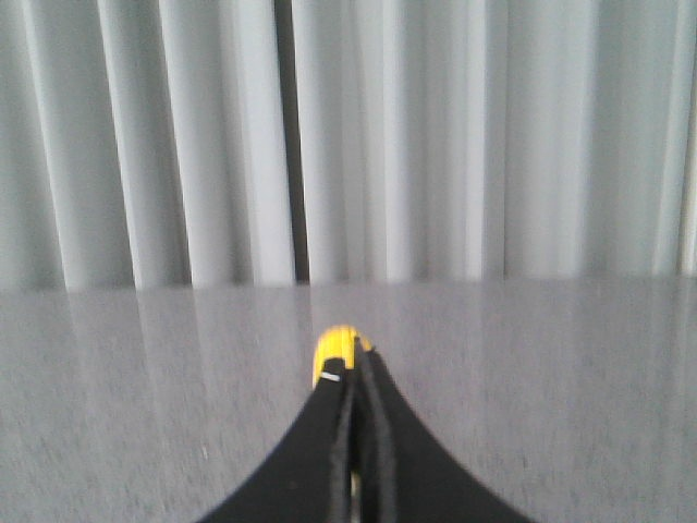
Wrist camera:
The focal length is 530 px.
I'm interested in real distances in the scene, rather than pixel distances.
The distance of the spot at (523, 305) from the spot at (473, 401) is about 10.0 inches.
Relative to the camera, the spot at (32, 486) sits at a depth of 14.0 inches.
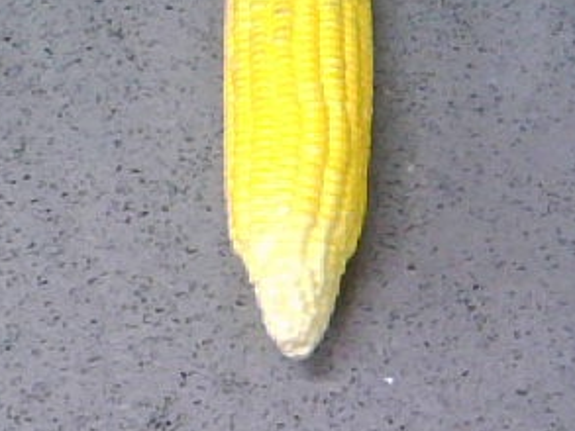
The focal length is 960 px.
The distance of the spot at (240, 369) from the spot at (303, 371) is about 0.7 inches.
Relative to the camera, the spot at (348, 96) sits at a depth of 11.7 inches.
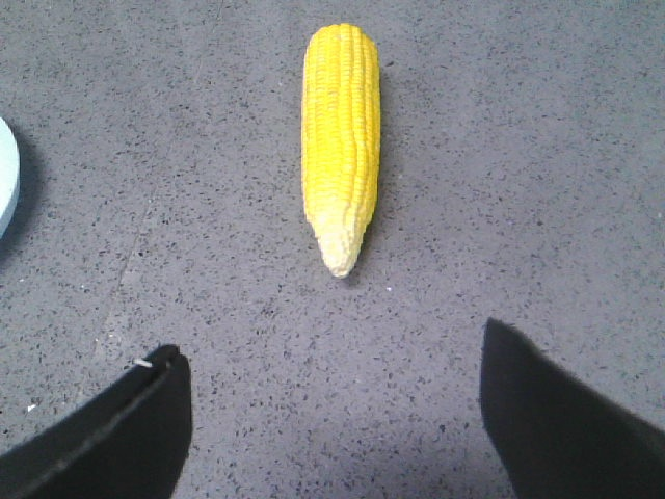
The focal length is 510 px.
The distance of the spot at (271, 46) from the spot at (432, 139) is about 6.1 inches.
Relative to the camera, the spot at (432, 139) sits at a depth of 13.7 inches.
